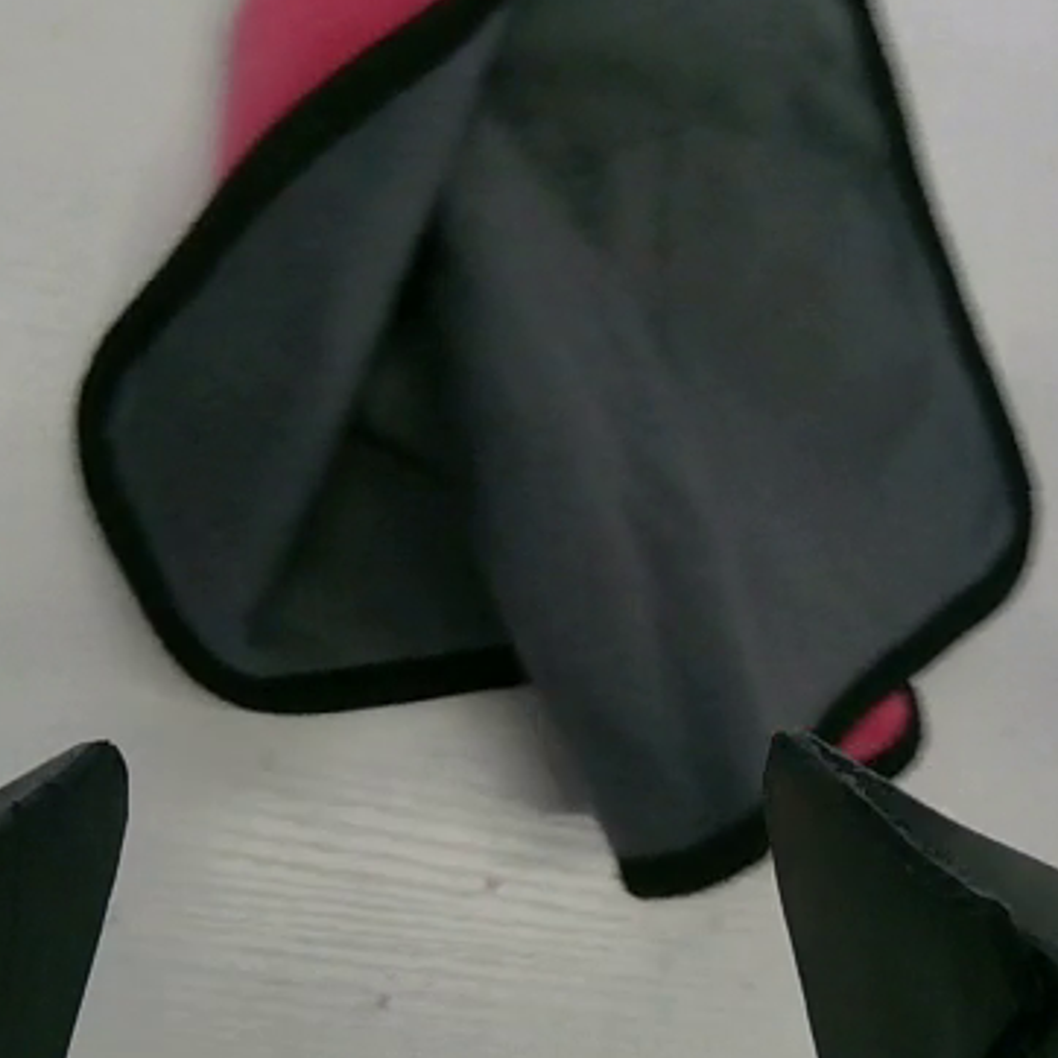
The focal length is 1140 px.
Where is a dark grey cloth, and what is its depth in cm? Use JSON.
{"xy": [559, 349], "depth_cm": 24.4}
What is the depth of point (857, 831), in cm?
11.3
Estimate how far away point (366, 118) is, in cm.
21.5
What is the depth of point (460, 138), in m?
0.228
